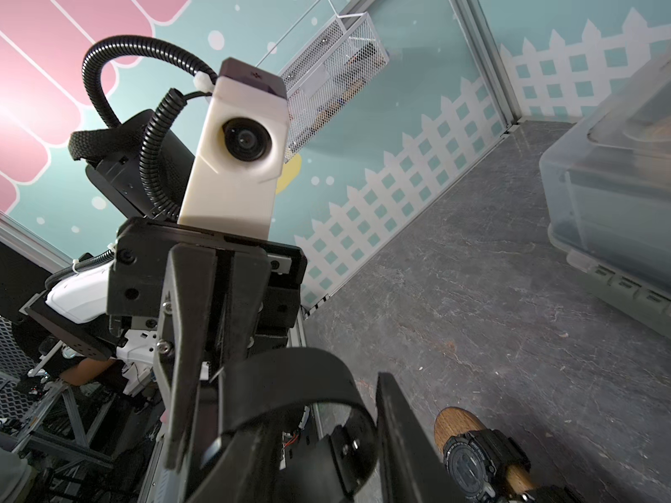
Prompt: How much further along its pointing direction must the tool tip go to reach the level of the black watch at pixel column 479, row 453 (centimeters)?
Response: 8.4 centimeters

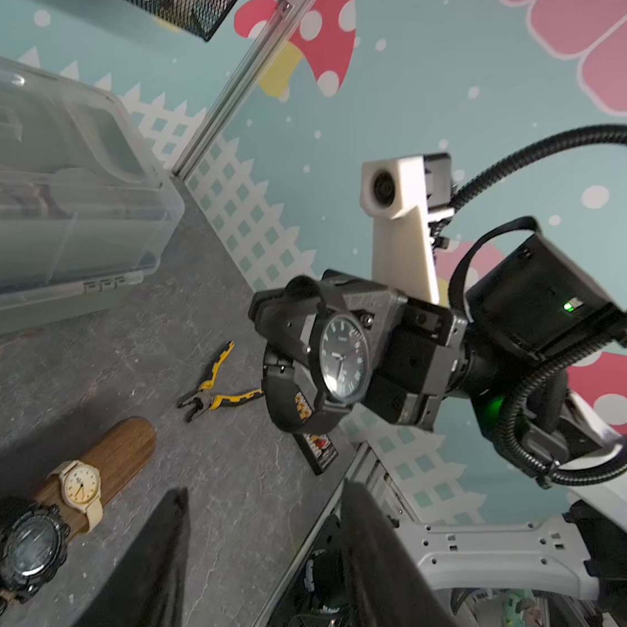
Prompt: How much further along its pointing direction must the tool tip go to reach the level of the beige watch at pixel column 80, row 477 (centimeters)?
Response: 16.6 centimeters

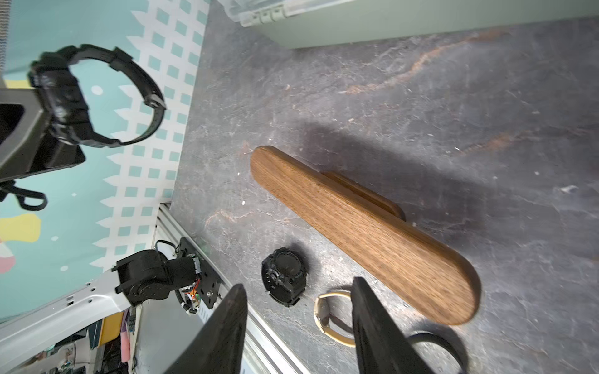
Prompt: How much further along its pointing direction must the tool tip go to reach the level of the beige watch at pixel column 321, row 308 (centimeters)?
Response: 11.5 centimeters

